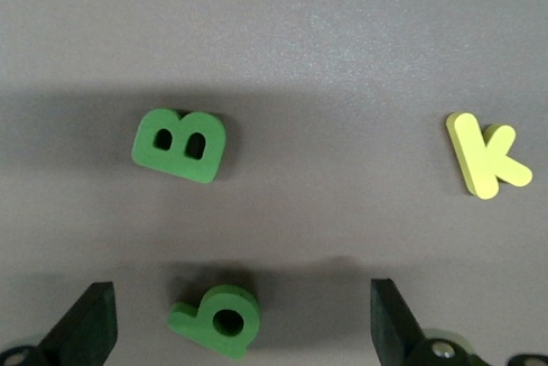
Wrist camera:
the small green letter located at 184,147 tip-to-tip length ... 31 millimetres
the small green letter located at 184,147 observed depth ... 155 millimetres
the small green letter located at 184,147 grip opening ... 22 millimetres
